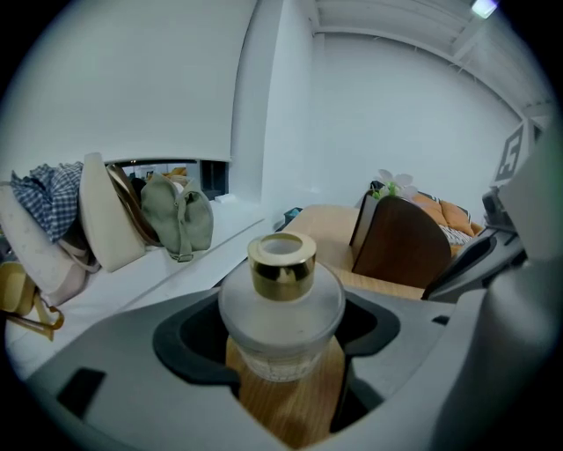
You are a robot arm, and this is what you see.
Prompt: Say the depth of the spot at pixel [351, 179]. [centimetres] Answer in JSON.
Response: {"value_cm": 146.5}

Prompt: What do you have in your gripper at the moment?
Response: A frosted, clear bottle with a gold collar is between my gripper's jaws.

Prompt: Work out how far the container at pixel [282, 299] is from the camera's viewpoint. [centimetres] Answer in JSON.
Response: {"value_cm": 7.2}

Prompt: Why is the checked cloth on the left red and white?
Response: The checked cloth on the left is actually blue and white, not red.

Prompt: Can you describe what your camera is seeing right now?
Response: A gripper is around a clear, frosted-looking bottle with a gold collar above a wooden surface, with bags and a checked cloth on a white ledge to the left and white walls behind.

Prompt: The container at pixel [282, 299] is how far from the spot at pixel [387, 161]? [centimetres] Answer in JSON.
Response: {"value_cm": 187.3}

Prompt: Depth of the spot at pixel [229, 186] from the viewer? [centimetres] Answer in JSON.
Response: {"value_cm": 79.1}

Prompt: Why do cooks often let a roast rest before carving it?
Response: Resting helps the meat hold on to its juices when it is cut.

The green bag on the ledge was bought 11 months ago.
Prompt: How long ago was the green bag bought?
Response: It was bought 11 months ago.

